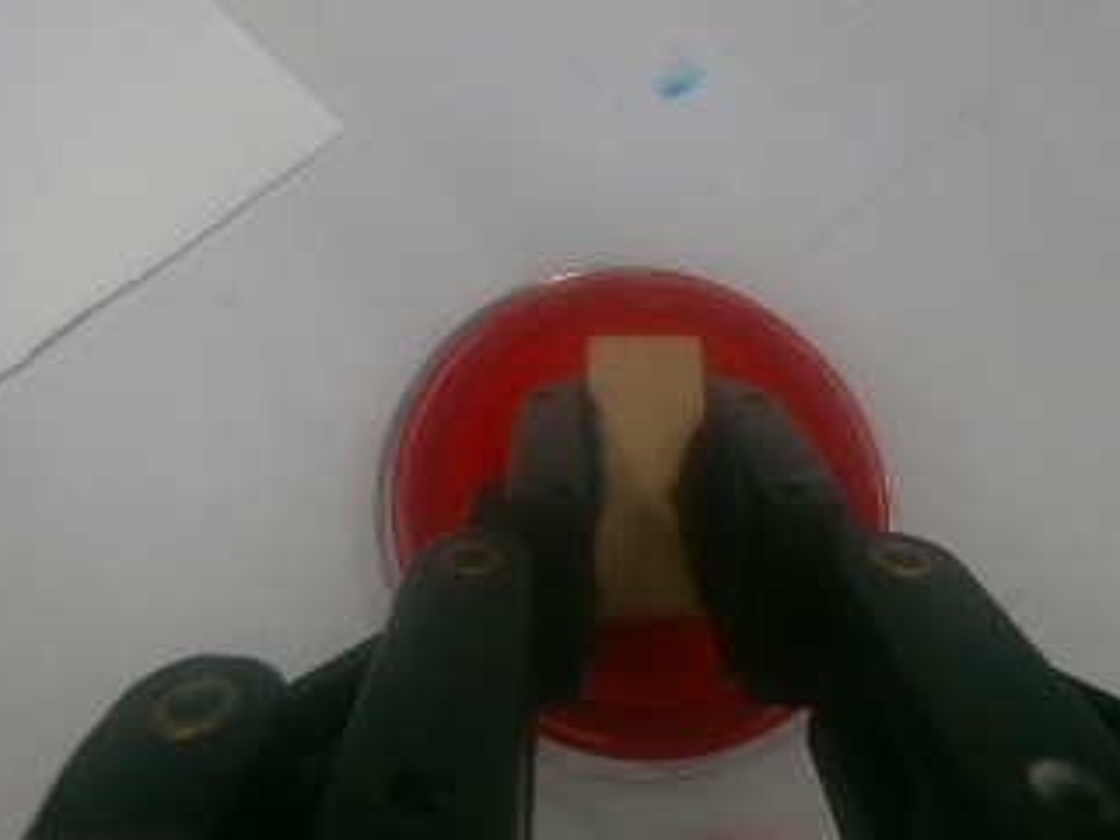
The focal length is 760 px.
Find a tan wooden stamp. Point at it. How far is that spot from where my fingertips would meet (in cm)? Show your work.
Where the fingertips would meet: pixel (639, 463), depth ≈ 11.2 cm
Tan wooden stamp: pixel (645, 435), depth ≈ 9.8 cm
Ahead = object depth − fingertip depth = 9.8 − 11.2 = -1.4 cm
Right of the fingertips ≈ 0.0 cm
Down from the fingertips ≈ -0.4 cm
Total distance = √(ahead² + right² + down²) = √((-1.4)² + 0.0² + (-0.4)²) = 1.5 cm
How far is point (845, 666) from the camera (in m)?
0.068
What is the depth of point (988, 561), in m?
0.132
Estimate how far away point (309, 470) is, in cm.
12.7
